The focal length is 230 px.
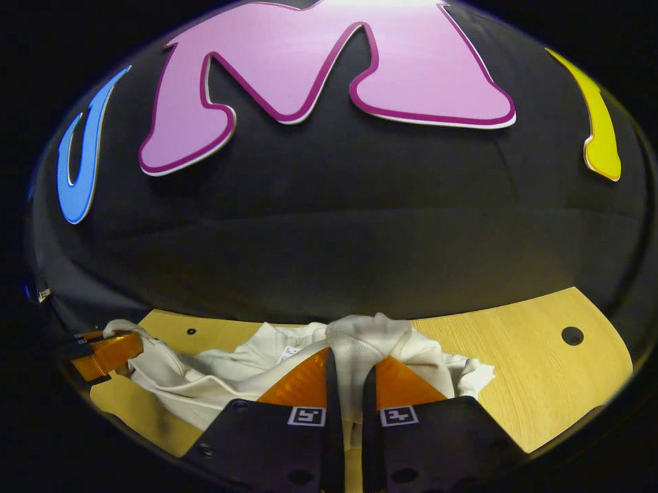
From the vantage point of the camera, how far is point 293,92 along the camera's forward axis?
12.7 cm

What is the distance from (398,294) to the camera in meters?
0.288

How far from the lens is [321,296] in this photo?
30.0cm

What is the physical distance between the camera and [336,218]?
206mm

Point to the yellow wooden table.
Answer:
(526, 370)

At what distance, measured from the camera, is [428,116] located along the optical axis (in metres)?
0.134

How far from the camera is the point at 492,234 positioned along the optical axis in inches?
8.02

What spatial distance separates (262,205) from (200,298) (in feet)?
0.909

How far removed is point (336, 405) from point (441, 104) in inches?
9.10

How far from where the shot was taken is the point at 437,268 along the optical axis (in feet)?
0.808

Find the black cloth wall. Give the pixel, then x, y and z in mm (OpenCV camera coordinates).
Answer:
[347, 226], at (18, -22, 213)

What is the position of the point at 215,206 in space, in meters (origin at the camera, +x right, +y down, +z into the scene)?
(-0.116, -0.046, 0.200)

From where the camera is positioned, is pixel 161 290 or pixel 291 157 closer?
pixel 291 157

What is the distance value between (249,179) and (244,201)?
0.089ft

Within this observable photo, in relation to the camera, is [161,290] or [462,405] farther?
[161,290]

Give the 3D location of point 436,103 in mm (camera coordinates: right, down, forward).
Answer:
(83, -133, 125)

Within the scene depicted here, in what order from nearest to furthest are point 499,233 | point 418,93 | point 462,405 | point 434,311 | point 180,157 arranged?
point 462,405 → point 418,93 → point 180,157 → point 499,233 → point 434,311

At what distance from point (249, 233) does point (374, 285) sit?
168 millimetres

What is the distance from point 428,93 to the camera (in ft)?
0.398
